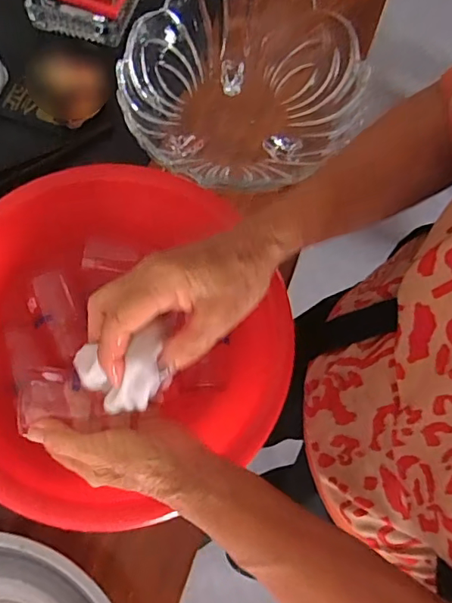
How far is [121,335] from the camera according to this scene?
29.6cm

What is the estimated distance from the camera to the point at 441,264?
0.32m

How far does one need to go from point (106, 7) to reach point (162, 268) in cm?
45.4

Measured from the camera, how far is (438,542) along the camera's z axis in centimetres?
31.1

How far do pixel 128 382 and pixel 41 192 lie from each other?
0.23 meters

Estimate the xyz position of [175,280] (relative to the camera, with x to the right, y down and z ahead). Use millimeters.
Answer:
(-32, -12, 301)

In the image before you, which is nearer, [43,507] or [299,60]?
[43,507]

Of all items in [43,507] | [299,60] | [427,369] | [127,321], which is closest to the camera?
[127,321]

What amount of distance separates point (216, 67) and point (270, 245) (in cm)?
35.9

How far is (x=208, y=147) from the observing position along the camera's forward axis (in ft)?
1.85

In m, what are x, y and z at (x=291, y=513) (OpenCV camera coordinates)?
(0.038, 0.134, 0.331)

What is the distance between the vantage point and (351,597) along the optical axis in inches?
11.69

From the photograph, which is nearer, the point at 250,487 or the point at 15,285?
the point at 250,487

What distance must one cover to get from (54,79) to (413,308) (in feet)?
1.48

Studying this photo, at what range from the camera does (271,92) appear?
0.58 metres

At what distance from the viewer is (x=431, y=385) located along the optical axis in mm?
330

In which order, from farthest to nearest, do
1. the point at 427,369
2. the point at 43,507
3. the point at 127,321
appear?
the point at 43,507 > the point at 427,369 > the point at 127,321

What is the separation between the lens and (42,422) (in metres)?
0.35

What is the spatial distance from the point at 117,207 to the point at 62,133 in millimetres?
165

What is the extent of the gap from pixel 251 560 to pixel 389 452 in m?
0.13

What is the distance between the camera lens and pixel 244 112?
0.58 meters

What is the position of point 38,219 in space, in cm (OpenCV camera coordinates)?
(-17.2, -7.5, 45.1)

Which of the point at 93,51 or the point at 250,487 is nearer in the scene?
the point at 250,487
